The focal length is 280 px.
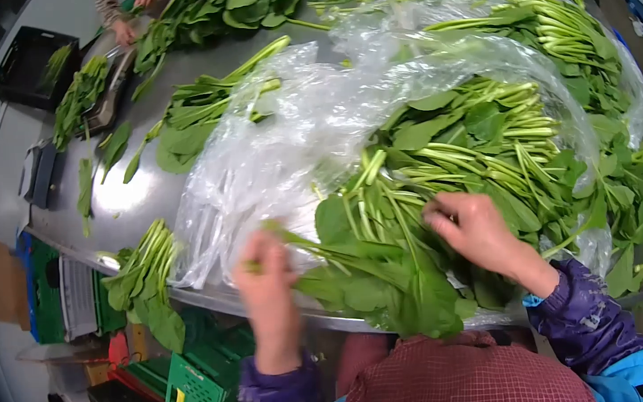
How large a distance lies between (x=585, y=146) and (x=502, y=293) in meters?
0.301

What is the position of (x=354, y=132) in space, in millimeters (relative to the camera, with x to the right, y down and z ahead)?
(49, -104, 409)

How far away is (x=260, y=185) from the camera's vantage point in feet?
1.422

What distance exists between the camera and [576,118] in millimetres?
296

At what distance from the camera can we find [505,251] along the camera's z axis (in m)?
0.228

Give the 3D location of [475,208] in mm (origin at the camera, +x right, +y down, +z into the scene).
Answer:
(154, 7, 246)

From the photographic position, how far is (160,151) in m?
0.519

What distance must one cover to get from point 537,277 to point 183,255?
55.5 cm

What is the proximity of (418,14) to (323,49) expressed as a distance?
0.238 m

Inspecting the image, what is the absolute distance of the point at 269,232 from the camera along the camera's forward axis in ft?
0.861

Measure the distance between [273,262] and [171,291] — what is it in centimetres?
36.2

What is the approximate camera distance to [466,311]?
1.147 feet

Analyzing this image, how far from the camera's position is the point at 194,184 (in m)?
0.471

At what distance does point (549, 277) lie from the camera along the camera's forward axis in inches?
7.85

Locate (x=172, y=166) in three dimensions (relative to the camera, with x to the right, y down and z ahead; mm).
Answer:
(-334, -76, 546)

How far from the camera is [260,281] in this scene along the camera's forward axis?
10.14 inches
